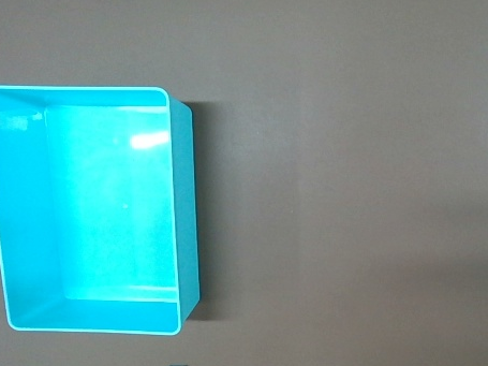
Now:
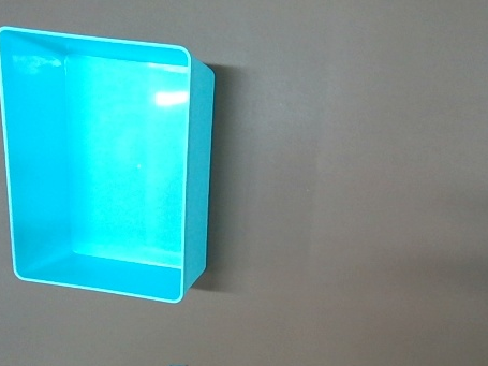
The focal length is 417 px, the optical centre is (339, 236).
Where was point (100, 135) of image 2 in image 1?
[84, 181]
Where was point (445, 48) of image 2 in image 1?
[407, 66]
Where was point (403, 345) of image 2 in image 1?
[401, 351]
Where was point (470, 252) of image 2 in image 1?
[453, 254]
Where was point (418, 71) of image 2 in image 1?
[384, 89]
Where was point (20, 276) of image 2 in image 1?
[15, 326]
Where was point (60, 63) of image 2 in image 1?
[41, 116]
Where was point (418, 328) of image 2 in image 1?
[414, 333]
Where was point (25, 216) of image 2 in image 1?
[16, 267]
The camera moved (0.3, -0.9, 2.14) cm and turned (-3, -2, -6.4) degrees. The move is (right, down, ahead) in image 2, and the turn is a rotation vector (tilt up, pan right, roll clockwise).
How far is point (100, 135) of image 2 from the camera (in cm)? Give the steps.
Match in image 1: (84, 181)
Lens distortion: small
With the camera's turn undone = (84, 181) rotated by (3, 2, 6.4) degrees = (110, 133)
Parallax in x = 110 - 100 = 10 px
Pixels from centre = 110 - 339 = -229 px
Depth = (focal length * move right - pixels from centre * move ahead) / parallax = (417 * 0.3 - (-229) * 2.14) / 10 = (125.1 - (-490.06)) / 10 = 615.16 / 10 = 61.5 cm
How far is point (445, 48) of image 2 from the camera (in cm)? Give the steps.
Match in image 1: (407, 66)
Lens distortion: small
With the camera's turn undone = (407, 66) rotated by (3, 2, 6.4) degrees = (444, 48)
Parallax in x = 444 - 445 = -1 px, too small to triangulate
Estimated depth: about 54.7 cm
